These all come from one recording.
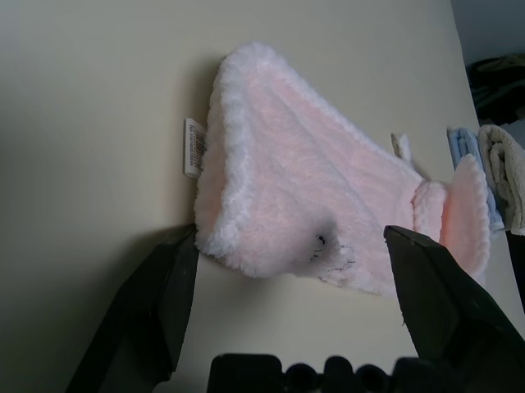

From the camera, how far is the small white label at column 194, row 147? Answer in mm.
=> 130 mm
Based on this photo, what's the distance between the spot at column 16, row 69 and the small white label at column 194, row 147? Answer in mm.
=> 60 mm
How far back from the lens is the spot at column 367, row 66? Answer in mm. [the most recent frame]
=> 297 mm
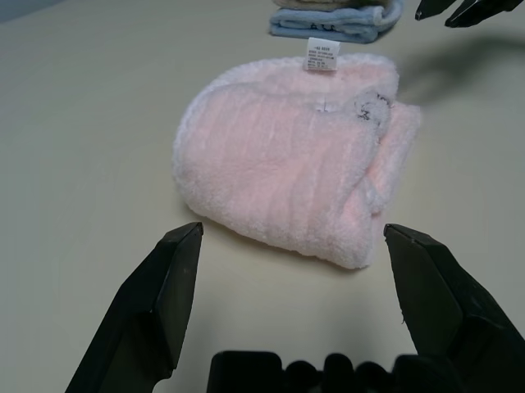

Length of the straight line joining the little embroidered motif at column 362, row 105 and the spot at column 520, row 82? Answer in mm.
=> 203 mm
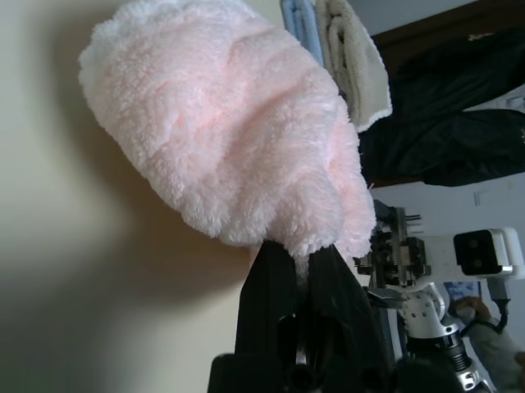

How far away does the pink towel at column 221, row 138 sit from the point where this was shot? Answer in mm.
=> 105 mm
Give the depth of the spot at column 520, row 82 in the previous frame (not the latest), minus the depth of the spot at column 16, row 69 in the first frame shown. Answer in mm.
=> 216 mm
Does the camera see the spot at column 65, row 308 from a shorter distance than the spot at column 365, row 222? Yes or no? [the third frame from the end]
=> yes
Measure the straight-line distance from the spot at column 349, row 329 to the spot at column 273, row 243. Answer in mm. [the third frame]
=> 33 mm
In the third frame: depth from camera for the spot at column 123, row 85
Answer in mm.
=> 90 mm
